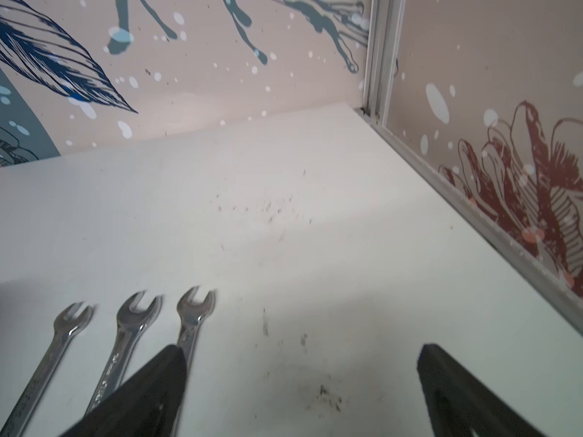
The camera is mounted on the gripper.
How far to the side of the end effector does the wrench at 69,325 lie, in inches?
Left: 7.4 in.
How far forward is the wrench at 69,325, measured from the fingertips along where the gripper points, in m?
0.078 m.
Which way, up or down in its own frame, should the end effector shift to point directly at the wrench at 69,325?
Down.
